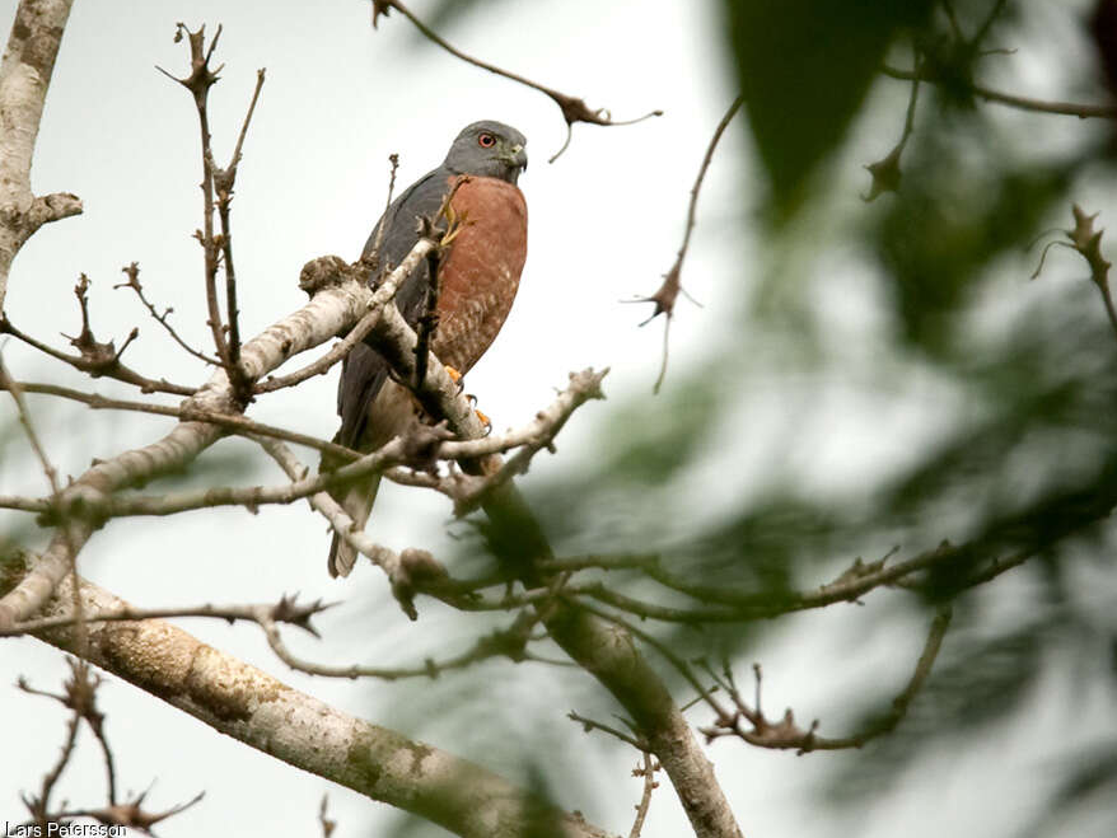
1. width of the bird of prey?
About 0.10 m.
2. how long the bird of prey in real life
About 0.30 m.
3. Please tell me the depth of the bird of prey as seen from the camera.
About 1.38 m.
